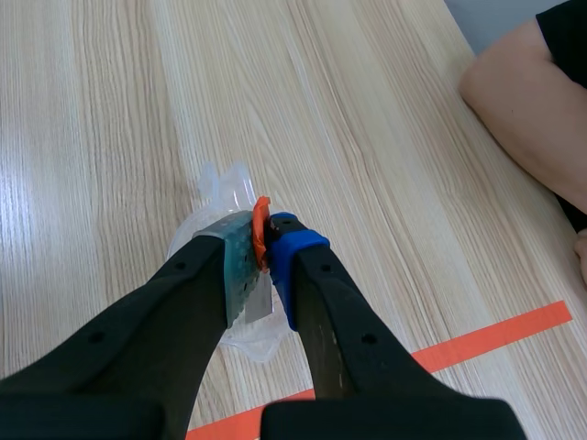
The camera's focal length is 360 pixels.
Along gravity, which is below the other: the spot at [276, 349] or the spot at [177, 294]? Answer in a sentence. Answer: Of the spot at [276, 349] and the spot at [177, 294], the spot at [276, 349] is lower.
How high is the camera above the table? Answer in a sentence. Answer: The camera is 306 mm above the table.
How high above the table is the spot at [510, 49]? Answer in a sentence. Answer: Relative to the table, the height of the spot at [510, 49] is 75 mm.
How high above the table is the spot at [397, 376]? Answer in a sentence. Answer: Relative to the table, the height of the spot at [397, 376] is 246 mm.
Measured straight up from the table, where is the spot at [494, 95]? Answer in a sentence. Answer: Relative to the table, the height of the spot at [494, 95] is 41 mm.
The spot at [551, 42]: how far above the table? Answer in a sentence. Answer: Measured up from the table, the spot at [551, 42] is at 101 mm.
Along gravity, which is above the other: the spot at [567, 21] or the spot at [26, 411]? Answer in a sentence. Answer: The one that's higher is the spot at [26, 411].
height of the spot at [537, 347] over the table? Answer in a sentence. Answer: Relative to the table, the height of the spot at [537, 347] is 0 mm.
